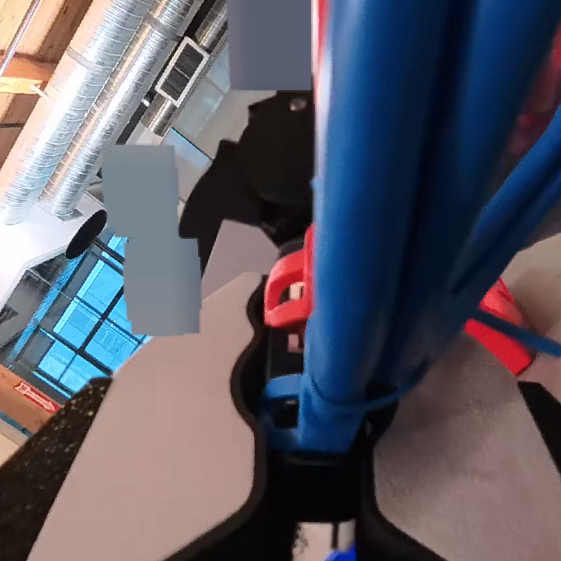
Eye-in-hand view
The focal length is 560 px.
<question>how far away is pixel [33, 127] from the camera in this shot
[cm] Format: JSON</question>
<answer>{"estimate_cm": 490.5}</answer>
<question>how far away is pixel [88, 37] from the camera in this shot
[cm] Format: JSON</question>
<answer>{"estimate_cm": 465.3}</answer>
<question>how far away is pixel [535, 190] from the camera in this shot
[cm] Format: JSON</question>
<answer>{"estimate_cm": 6.9}</answer>
